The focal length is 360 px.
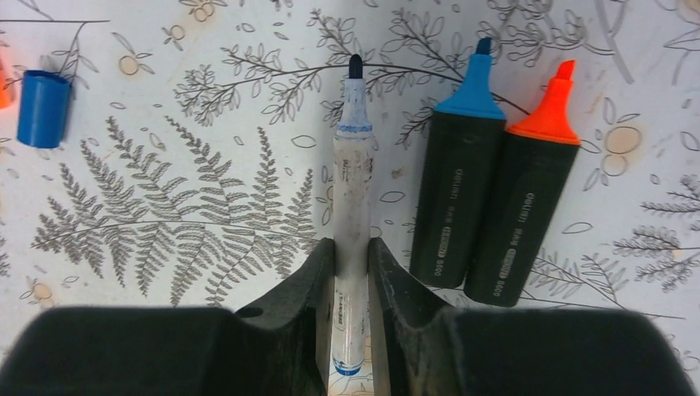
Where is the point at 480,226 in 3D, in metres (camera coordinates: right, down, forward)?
(0.052, 0.010, 0.146)

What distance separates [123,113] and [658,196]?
0.232m

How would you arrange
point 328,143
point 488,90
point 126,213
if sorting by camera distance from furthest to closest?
point 126,213
point 328,143
point 488,90

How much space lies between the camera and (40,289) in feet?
0.644

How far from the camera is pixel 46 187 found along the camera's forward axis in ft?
0.579

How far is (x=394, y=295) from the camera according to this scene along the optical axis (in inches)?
3.35

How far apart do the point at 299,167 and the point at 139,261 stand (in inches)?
3.99

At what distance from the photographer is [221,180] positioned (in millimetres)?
164

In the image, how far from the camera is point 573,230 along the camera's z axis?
0.498 ft

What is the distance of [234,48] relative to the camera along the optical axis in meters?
0.146

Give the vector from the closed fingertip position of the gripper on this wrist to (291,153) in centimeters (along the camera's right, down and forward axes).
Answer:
(-2.6, -3.9, 0.7)

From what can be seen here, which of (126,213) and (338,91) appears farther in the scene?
(126,213)

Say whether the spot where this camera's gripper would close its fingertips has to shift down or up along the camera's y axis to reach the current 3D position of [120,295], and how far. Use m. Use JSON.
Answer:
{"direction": "down", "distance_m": 0.032}

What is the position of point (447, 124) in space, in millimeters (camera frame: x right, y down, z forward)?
(34, -29, 130)

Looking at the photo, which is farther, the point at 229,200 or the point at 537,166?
the point at 229,200

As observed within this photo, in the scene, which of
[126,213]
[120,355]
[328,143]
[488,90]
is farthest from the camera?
[126,213]

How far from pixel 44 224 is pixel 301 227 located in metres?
0.138

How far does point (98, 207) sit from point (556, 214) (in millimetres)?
215

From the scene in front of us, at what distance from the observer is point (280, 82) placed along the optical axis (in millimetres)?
148

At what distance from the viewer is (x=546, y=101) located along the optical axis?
0.420 feet

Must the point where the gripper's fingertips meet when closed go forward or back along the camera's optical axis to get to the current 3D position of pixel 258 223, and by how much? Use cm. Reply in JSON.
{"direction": "forward", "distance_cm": 1.9}

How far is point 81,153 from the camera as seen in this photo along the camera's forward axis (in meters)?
0.169

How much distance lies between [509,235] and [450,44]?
0.078 metres

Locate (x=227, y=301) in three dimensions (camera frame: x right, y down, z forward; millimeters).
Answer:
(-65, 51, 184)

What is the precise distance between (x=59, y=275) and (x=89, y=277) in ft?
0.059

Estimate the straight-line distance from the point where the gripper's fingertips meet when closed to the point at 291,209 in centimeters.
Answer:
3.5

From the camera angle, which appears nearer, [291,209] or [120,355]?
[120,355]
